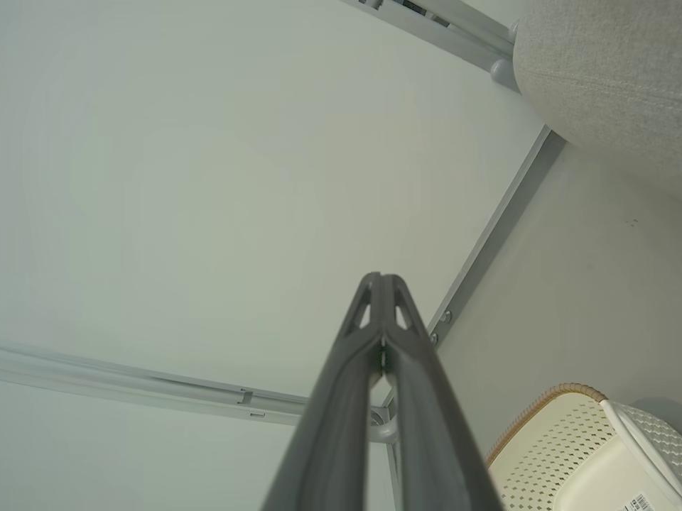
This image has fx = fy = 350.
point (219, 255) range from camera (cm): 80.9
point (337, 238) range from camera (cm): 78.1
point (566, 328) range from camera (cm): 56.9
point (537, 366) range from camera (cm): 61.0
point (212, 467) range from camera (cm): 73.0
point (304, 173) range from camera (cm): 70.4
